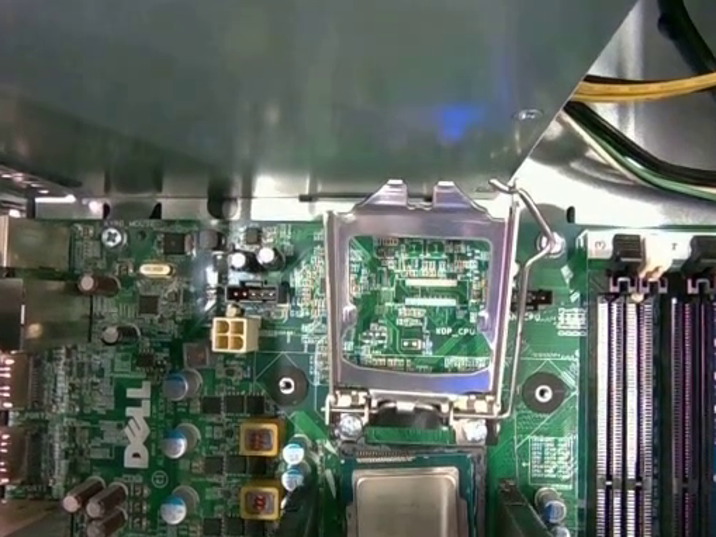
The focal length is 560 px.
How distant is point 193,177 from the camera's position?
157mm

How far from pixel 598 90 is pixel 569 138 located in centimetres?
3.4

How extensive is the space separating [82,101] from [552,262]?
126mm

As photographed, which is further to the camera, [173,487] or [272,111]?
[173,487]

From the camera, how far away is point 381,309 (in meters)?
0.166

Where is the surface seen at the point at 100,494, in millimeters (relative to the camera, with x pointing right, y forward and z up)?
(-76, 163, -67)

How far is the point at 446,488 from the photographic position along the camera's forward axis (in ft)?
0.507

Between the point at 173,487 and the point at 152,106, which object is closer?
the point at 152,106

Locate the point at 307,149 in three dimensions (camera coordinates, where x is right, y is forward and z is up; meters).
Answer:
(-0.011, 0.127, 0.027)

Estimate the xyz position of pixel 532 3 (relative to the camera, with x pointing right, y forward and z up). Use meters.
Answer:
(0.020, 0.064, 0.030)

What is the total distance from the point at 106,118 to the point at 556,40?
8.3cm

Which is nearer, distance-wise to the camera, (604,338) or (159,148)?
(159,148)

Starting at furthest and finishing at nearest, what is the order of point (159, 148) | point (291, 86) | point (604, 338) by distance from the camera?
1. point (604, 338)
2. point (159, 148)
3. point (291, 86)

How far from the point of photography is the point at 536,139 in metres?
0.113

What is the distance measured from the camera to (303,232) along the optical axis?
0.561 feet

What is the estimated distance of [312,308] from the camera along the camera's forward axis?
16.9 cm

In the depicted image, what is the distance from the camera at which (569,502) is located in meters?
0.156

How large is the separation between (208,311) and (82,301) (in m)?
0.039

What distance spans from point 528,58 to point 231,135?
6.4 cm

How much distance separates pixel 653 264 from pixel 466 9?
0.103 m

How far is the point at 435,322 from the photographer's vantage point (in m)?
0.164

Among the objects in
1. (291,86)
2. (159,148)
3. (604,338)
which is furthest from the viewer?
(604,338)

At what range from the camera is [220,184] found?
0.537ft
